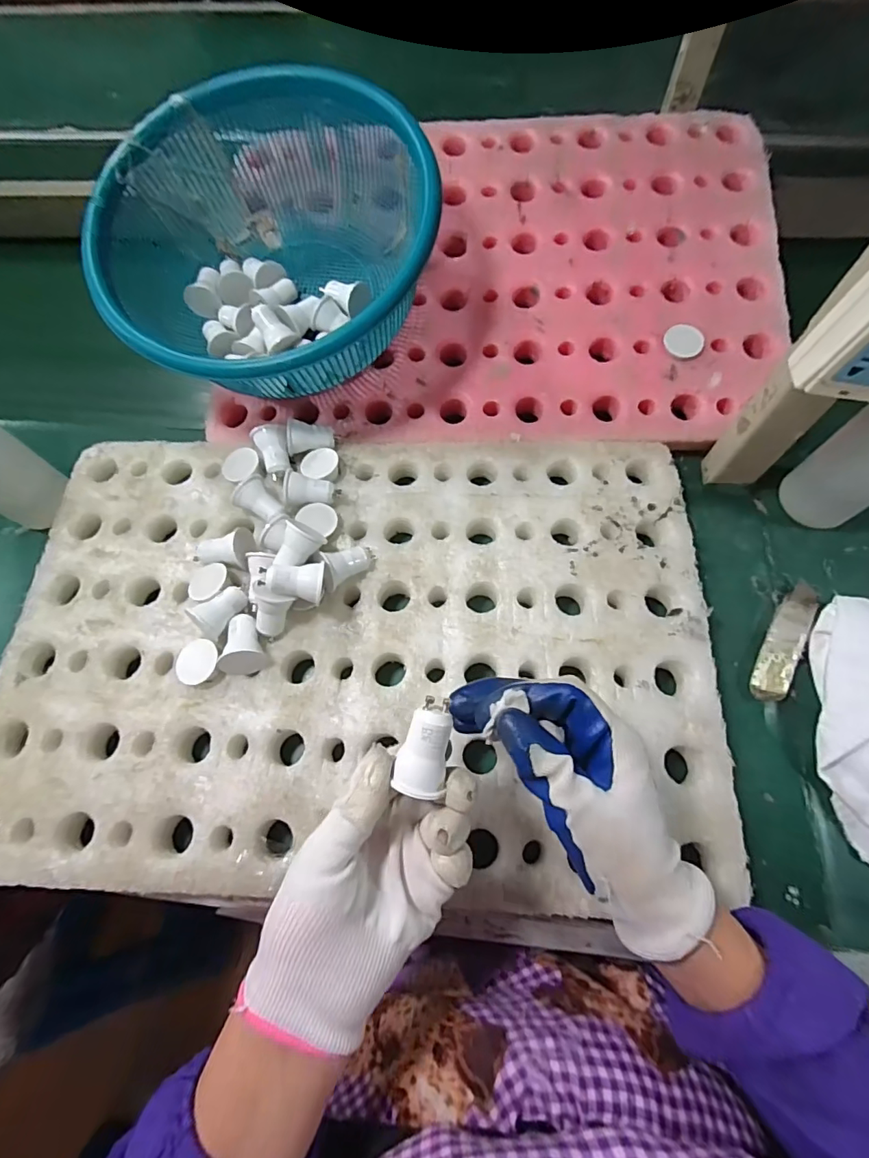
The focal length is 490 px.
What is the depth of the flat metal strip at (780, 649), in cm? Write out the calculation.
Opposite edges: (807, 585), (762, 701)
Actual size ≈ 10.2 cm
Size in the image = √((807 − 762)² + (701 − 585)²) = 124 px
Distance from the camera = focal length × actual size ÷ size in the image = 490 × 10.2 ÷ 124 = 40.3 cm
